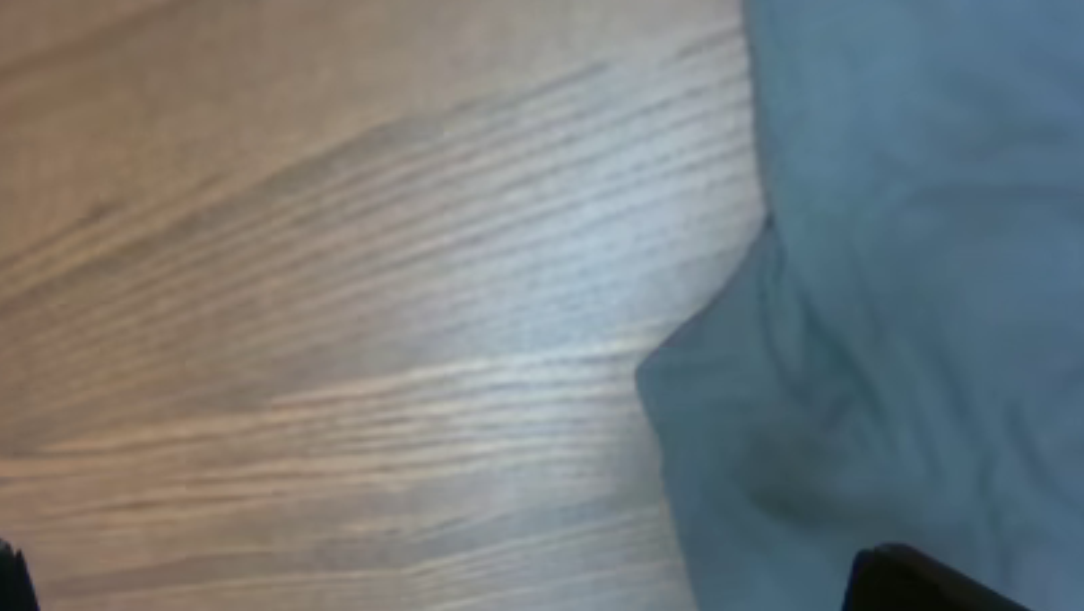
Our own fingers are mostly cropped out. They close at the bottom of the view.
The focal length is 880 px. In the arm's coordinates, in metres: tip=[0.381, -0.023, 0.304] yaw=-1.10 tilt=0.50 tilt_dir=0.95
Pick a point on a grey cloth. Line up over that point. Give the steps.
Grey cloth: at (985, 375)
Going straight down, the gripper lands at: (604, 352)
Offset right in the picture ≈ 0.142 m
Offset up in the picture ≈ -0.003 m
Picture right, in the arm's axes = (cos(yaw), sin(yaw)) = (cos(-1.10), sin(-1.10)) = (0.454, -0.891)
Picture up, in the arm's axes = (-sin(yaw), cos(yaw)) = (0.891, 0.454)
Move = offset right × picture right + offset up × picture up = 0.142 × (0.454, -0.891) + (-0.003) × (0.891, 0.454) = (0.062, -0.128) m
Target = tip + move = (0.381, -0.023) + (0.062, -0.128) = (0.443, -0.151) m
Length of the move = √(0.062² + (-0.128)²) = 0.142 m
Lined up before moving (within 0.02 m)? 0.142 ≥ 0.02, so no
